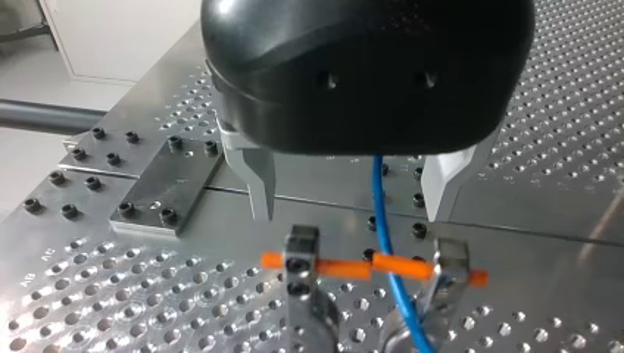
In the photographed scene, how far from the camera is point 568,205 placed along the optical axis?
12.89 inches

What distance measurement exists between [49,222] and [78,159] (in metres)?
0.069

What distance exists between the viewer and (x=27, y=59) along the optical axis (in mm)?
1931

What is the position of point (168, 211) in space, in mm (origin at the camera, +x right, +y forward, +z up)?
(-102, 309, -14)

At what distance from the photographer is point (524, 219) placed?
1.037 feet

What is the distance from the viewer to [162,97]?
1.418 feet

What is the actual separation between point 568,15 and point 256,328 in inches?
23.01

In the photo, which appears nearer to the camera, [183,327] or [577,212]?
[183,327]

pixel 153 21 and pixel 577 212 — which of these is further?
pixel 153 21

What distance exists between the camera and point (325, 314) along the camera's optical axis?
0.086m

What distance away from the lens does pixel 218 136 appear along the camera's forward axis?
389 millimetres

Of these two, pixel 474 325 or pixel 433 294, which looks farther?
pixel 474 325

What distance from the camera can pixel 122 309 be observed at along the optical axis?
0.855ft

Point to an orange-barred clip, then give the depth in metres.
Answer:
(303, 258), 0.078 metres

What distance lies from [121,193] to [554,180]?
330 mm

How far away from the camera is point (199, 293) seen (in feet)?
0.884

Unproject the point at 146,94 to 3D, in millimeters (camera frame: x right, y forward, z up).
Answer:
(-166, 436, 93)

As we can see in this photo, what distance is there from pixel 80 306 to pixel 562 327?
0.278 meters
